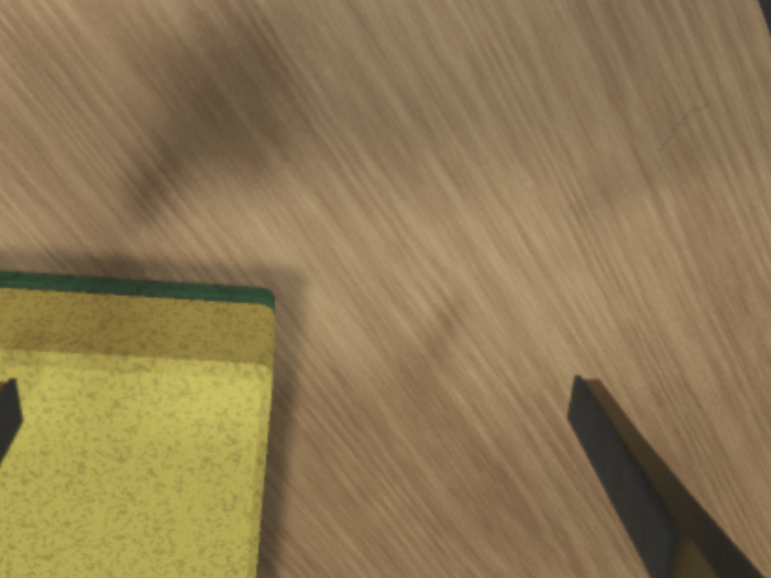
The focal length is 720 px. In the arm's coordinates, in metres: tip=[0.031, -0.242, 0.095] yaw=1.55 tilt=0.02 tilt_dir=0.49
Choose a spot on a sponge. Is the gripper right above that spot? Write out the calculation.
Sponge: pixel (105, 459)
Going straight down, the gripper lands at: (295, 245)
Gap right in the picture ~ -0.036 m
Gap up in the picture ~ -0.030 m
Picture right, in the arm's axes = (cos(yaw), sin(yaw)) = (cos(1.55), sin(1.55)) = (0.021, 1.000)
Picture up, in the arm's axes = (-sin(yaw), cos(yaw)) = (-1.000, 0.021)
Move = gap right * picture right + gap up * picture up = -0.036 * (0.021, 1.000) + (-0.030) * (-1.000, 0.021) = (0.029, -0.037) m
Goal = tip + move = (0.031, -0.242) + (0.029, -0.037) = (0.060, -0.279) m
Length of the move = sqrt(0.029**2 + (-0.037)**2) = 0.047 m
Lined up (within 0.02 m)? 0.047 >= 0.02, so no
